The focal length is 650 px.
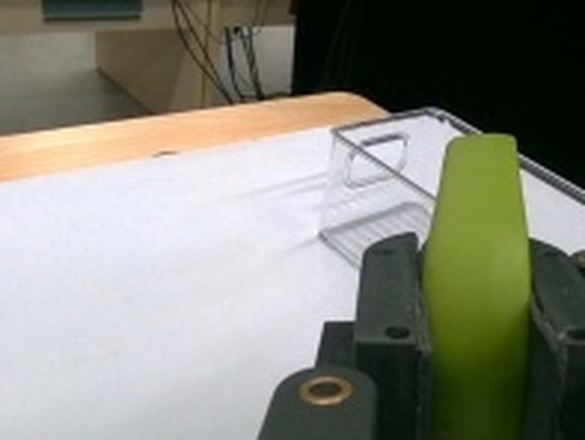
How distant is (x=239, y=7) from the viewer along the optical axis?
1663mm

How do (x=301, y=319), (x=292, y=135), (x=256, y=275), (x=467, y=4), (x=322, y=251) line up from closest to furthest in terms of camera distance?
1. (x=301, y=319)
2. (x=256, y=275)
3. (x=322, y=251)
4. (x=292, y=135)
5. (x=467, y=4)

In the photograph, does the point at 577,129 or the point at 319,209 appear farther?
the point at 577,129

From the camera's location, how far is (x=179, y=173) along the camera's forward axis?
453 millimetres

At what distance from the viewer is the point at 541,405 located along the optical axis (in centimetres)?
7.7

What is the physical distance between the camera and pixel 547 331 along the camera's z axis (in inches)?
3.06

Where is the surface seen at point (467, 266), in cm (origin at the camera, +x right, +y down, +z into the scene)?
(2.5, 0.7, 8.9)

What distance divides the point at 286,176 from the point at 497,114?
90.4cm

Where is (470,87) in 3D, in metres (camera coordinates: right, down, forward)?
(0.368, -0.272, 1.298)

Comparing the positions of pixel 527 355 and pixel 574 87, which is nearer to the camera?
pixel 527 355

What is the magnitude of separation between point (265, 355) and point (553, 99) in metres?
1.003

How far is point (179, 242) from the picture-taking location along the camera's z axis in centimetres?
38.8

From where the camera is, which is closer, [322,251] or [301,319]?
[301,319]

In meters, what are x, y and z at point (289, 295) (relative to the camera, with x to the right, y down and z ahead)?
(0.000, 0.042, 0.357)

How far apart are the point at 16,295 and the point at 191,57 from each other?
142.0cm

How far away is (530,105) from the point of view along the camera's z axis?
1184mm

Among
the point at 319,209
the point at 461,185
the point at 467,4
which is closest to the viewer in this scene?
the point at 461,185

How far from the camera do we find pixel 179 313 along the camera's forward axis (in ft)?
1.099

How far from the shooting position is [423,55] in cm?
138.4

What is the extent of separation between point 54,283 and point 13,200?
0.272 ft

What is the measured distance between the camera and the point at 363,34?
1.441 metres

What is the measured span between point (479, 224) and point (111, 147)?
44.5cm

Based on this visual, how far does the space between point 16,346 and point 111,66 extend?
6.187ft
